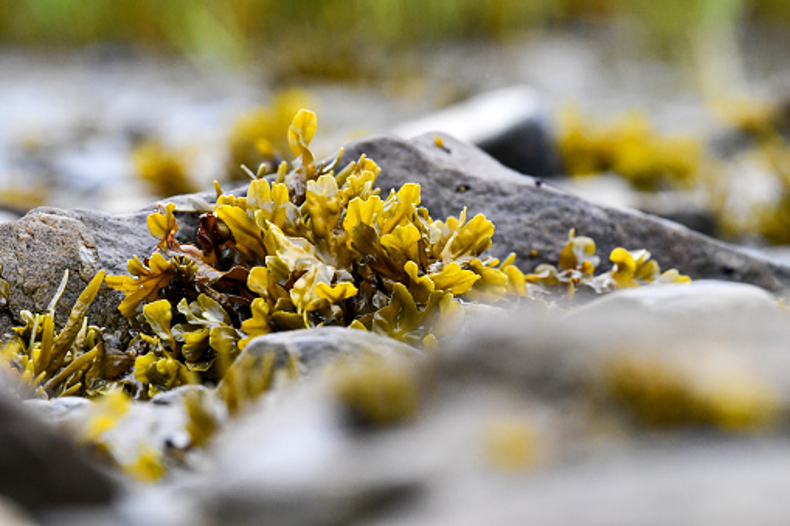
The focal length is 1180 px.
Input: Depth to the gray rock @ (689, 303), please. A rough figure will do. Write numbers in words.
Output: forty-six centimetres
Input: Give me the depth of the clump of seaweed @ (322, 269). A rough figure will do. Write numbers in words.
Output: fifty-three centimetres
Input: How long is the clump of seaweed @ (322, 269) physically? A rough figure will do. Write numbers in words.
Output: twenty-seven centimetres
